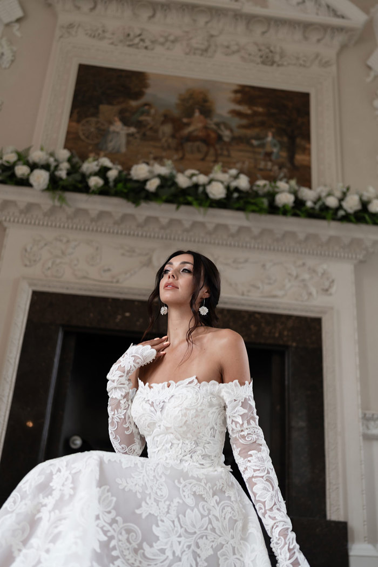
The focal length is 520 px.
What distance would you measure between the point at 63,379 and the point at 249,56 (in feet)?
15.2

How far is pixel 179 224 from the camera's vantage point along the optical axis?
5473mm

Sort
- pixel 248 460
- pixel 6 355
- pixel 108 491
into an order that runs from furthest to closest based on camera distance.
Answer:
pixel 6 355 → pixel 248 460 → pixel 108 491

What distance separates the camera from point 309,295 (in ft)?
18.0

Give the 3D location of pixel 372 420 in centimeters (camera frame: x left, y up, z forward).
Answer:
(-180, -134, 513)

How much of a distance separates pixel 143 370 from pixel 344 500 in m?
3.02

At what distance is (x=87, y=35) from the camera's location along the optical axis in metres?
6.60

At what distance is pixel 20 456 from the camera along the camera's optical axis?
4695 millimetres

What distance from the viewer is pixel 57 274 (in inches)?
211

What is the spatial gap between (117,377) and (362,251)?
383 centimetres

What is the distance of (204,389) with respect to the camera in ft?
7.68

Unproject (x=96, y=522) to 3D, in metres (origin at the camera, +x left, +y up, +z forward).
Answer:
(0.27, -0.70, 1.54)

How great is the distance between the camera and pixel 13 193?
17.4 feet

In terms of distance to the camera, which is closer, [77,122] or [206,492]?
[206,492]

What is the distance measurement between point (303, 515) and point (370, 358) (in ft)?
5.69

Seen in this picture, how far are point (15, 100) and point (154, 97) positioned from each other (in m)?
1.64

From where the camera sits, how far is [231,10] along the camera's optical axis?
6.68 m

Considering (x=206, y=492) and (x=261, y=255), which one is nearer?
(x=206, y=492)

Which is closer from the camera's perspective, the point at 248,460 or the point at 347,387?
the point at 248,460

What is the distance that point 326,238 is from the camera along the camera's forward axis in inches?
216

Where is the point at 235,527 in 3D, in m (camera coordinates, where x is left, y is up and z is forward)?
(-0.17, -0.88, 1.90)

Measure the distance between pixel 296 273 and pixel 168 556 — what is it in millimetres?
4183

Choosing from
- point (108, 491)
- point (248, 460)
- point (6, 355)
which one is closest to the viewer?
point (108, 491)
